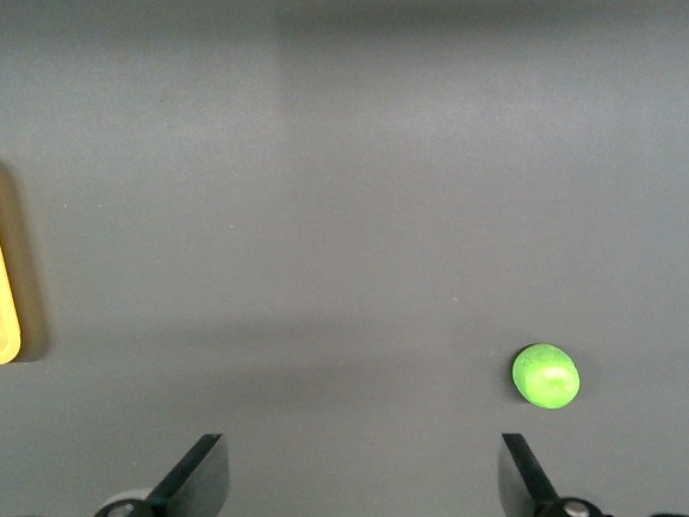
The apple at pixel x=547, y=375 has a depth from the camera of 54 centimeters.
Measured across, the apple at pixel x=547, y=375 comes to 8 centimeters.
